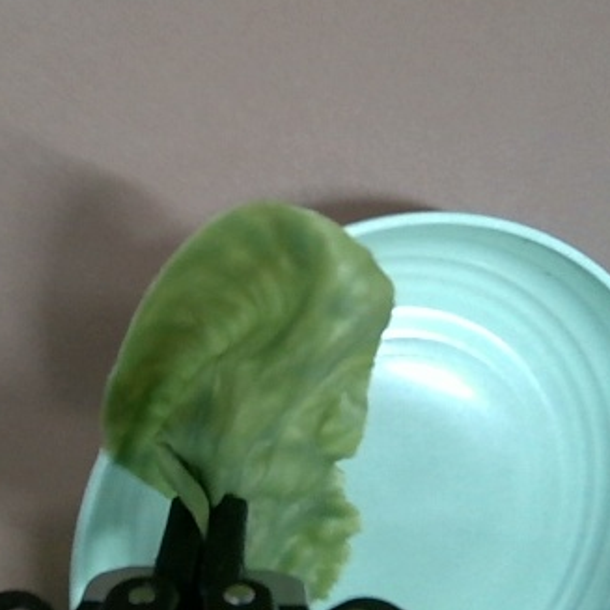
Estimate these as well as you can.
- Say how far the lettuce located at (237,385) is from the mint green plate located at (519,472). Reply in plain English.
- Roughly 12.5 cm.
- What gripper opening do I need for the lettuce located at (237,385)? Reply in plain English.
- The lettuce located at (237,385): about 5.6 cm.
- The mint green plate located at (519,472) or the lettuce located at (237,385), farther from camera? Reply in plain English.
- That's the mint green plate.
